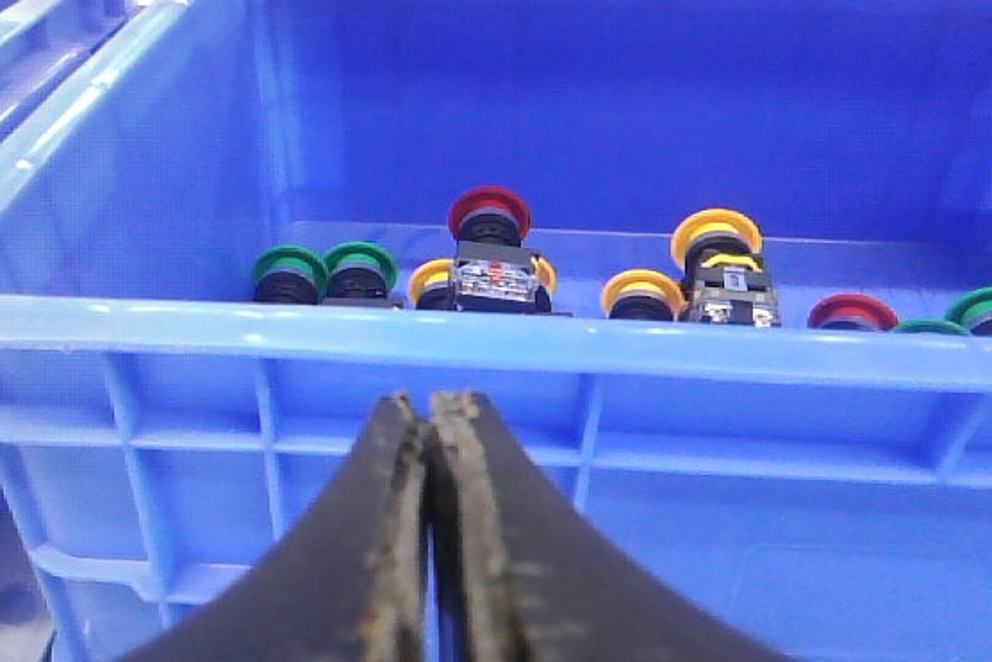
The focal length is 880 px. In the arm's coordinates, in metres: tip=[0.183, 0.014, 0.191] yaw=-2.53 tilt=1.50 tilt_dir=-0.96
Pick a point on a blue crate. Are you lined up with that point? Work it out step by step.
Blue crate: pixel (391, 334)
Where the gripper would land if lowered vertically: (422, 533)
Offset right in the picture ≈ -0.006 m
Offset up in the picture ≈ 0.053 m
Picture right, in the arm's axes = (cos(yaw), sin(yaw)) = (cos(-2.53), sin(-2.53)) = (-0.819, -0.574)
Picture up, in the arm's axes = (-sin(yaw), cos(yaw)) = (0.574, -0.819)
Move = offset right × picture right + offset up × picture up = -0.006 × (-0.819, -0.574) + 0.053 × (0.574, -0.819) = (0.035, -0.040) m
Target = tip + move = (0.183, 0.014) + (0.035, -0.040) = (0.218, -0.026) m
Distance to move = √(0.035² + (-0.040)²) = 0.053 m
Lined up (within 0.02 m)? 0.053 ≥ 0.02, so no
